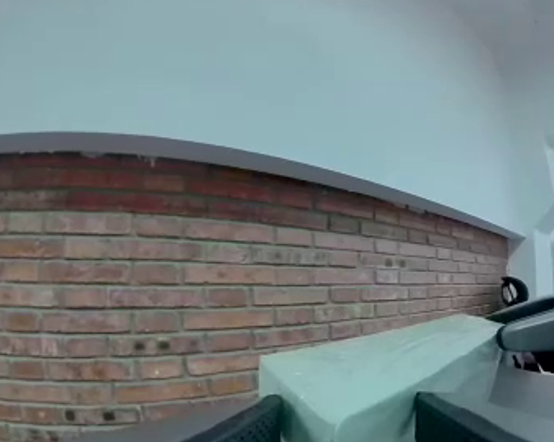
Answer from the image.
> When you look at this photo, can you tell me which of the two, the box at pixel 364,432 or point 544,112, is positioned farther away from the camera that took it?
point 544,112
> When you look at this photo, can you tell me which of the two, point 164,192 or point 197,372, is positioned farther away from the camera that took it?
point 164,192
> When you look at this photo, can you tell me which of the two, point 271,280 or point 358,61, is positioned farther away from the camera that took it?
point 358,61
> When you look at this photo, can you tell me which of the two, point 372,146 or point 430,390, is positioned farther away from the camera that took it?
point 372,146
